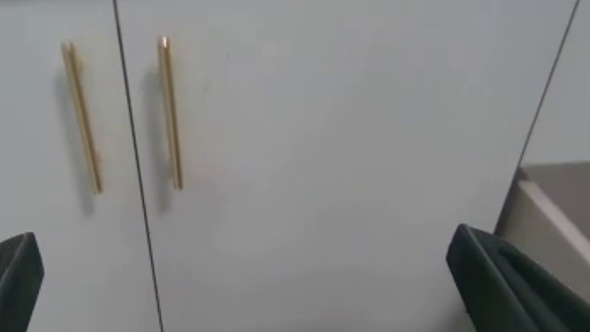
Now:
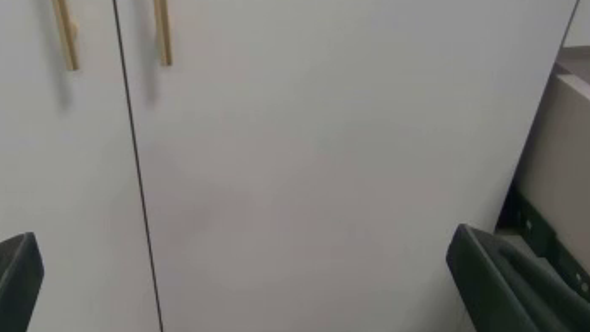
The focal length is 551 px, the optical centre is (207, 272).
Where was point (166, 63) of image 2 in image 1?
[178, 186]
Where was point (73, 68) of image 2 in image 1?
[98, 191]
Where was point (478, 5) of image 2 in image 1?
[446, 133]
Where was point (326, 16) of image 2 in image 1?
[315, 143]
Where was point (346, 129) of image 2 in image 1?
[334, 228]
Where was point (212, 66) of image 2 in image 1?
[217, 182]
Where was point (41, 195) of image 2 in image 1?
[66, 282]
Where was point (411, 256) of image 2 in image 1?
[393, 326]
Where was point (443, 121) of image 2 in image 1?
[418, 220]
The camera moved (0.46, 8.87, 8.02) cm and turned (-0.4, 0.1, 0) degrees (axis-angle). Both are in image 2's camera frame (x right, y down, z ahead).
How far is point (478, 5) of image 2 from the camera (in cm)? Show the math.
Match in image 1: (446, 133)
Lens distortion: small
With the camera's turn undone = (446, 133) rotated by (0.4, -0.1, 0) degrees = (445, 129)
Disparity in y = 129 - 5 = 124 px
Pixels from centre = 129 - 272 = -143 px
Depth = (focal length * move down - pixels from centre * move ahead) / disparity = (551 * 8.87 - (-143) * 8.02) / 124 = (4887.37 - (-1146.86)) / 124 = 6034.23 / 124 = 48.7 cm
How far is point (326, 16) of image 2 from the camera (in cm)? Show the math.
Match in image 1: (315, 143)
Lens distortion: small
With the camera's turn undone = (315, 143) rotated by (0.4, -0.1, 0) degrees = (314, 139)
Disparity in y = 139 - 16 = 123 px
Pixels from centre = 139 - 272 = -133 px
Depth = (focal length * move down - pixels from centre * move ahead) / disparity = (551 * 8.87 - (-133) * 8.02) / 123 = (4887.37 - (-1066.66)) / 123 = 5954.03 / 123 = 48.4 cm
